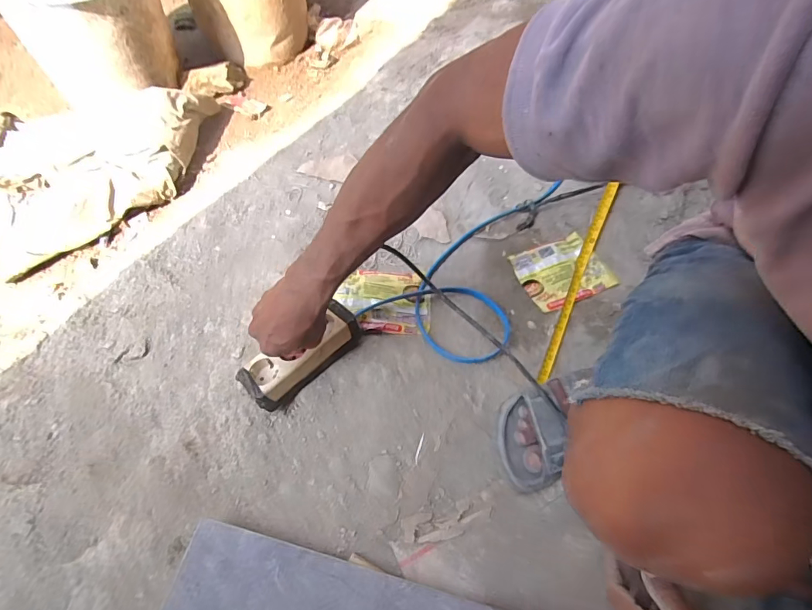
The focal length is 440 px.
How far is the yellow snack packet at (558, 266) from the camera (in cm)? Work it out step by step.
Endpoints: (522, 287), (597, 257)
Physical size ≈ 13.0 cm
Size in the image = √((597 - 522)² + (287 - 257)²) = 81 px
Depth = focal length × physical size / size in the image = 440 × 13.0 / 81 = 70.6 cm
